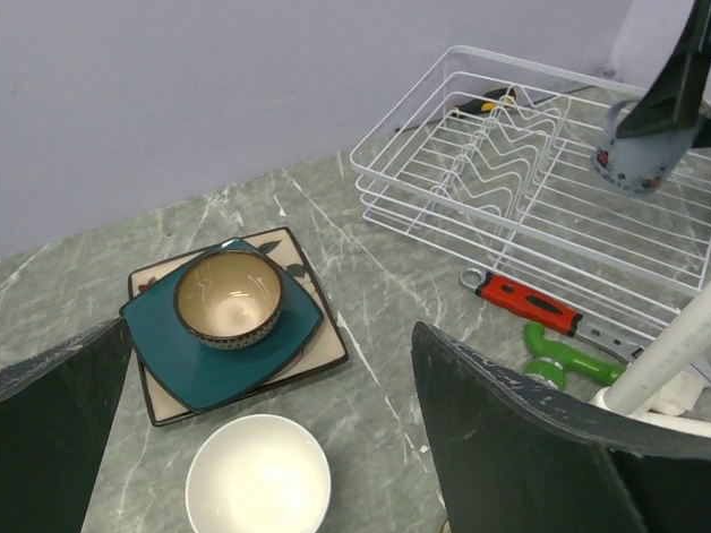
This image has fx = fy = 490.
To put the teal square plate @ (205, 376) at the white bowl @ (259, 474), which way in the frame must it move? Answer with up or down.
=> down
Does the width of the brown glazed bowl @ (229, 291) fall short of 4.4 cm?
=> nope
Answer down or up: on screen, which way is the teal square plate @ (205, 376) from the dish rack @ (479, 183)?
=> down
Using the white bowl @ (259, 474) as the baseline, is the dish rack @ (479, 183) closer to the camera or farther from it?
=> farther
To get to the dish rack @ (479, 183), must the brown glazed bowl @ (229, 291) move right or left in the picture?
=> right
